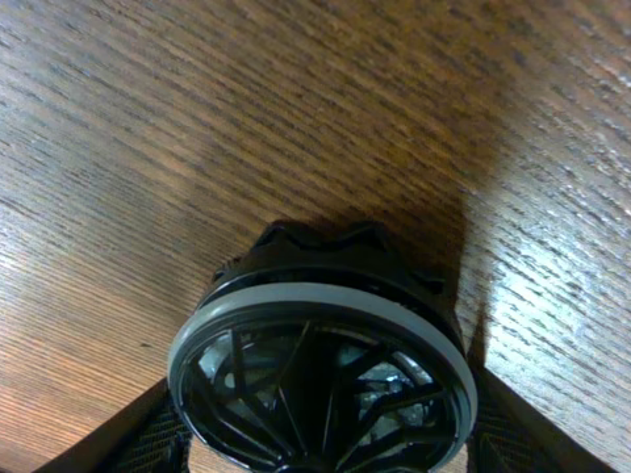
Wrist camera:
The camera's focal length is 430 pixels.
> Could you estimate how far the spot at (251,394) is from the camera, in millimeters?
70 mm.
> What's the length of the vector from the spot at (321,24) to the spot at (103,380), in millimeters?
103 mm.
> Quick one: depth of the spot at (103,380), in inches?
4.4 in.
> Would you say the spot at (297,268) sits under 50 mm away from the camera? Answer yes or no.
No.
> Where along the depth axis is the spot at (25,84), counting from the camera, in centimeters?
7.0 cm.
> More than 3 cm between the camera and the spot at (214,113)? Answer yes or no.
Yes.
